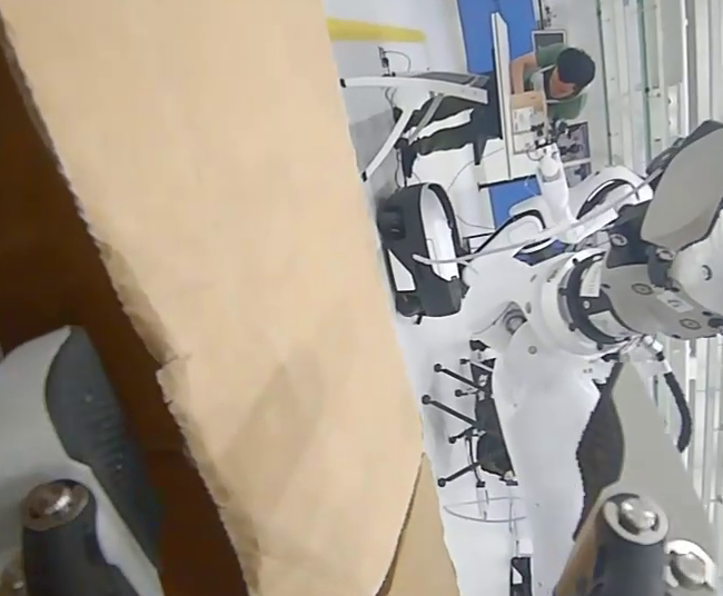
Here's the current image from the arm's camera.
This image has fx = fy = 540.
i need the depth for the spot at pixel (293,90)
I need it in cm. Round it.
15cm
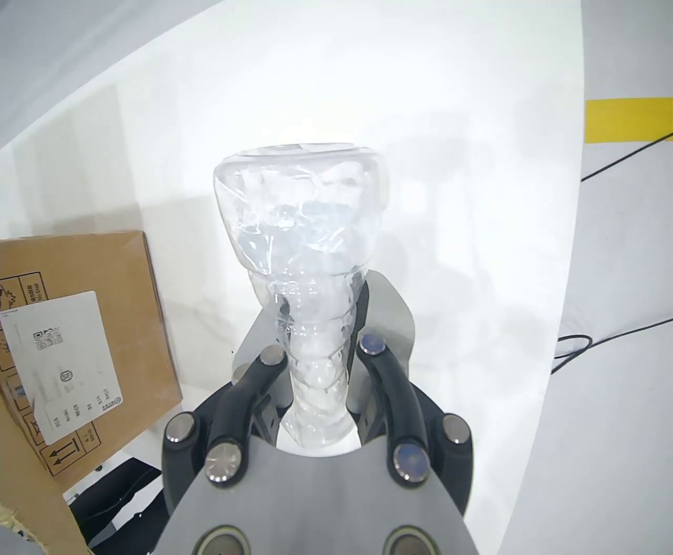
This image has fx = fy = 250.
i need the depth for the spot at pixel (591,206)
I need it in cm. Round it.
59cm
